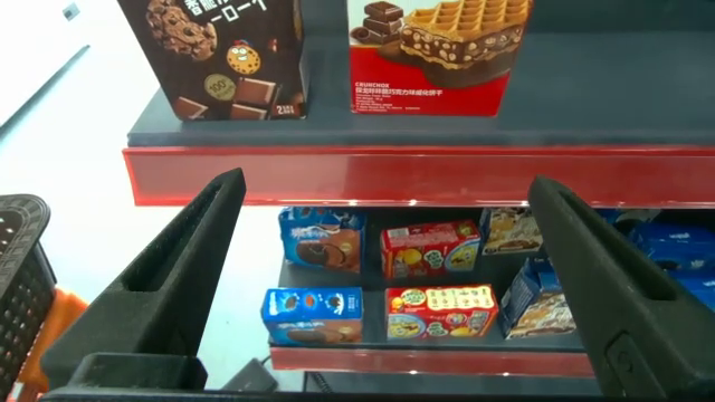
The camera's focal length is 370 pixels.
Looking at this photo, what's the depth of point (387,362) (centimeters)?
Around 52.5 centimeters
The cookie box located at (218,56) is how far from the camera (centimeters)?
Around 20.0 centimeters
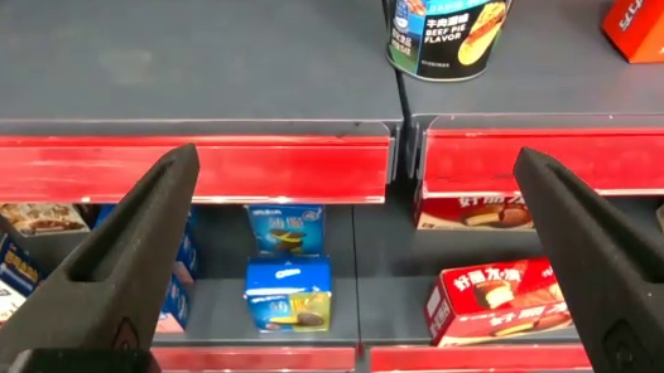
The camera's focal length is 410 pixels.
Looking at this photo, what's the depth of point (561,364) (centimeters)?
Around 58.4 centimeters
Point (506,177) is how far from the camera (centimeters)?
Around 23.6 centimeters
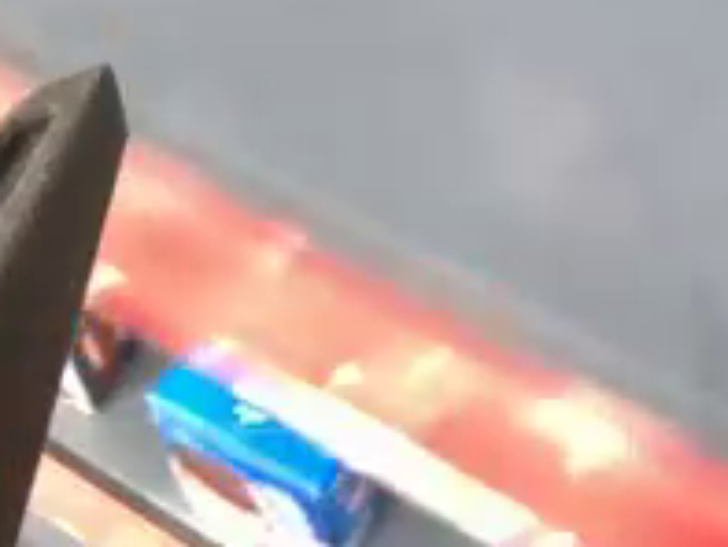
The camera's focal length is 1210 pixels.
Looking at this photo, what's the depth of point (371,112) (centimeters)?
Around 30.9 centimeters
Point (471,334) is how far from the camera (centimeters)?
Around 28.0 centimeters
